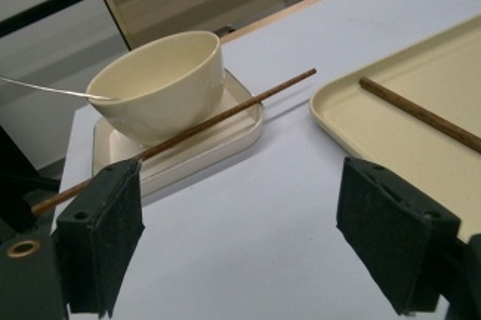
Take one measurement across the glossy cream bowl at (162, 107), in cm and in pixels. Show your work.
Physical size ≈ 9.9 cm
Edge pixels: (106, 116), (221, 59)
Size in the image = √((221 - 106)² + (116 - 59)²) = 128 px
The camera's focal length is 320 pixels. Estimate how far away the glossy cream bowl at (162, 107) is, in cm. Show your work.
Depth = focal length · physical size / size in the image = 320 · 9.9 / 128 = 24.8 cm
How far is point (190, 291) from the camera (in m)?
0.177
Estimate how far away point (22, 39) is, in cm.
124.4
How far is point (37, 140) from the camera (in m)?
1.482
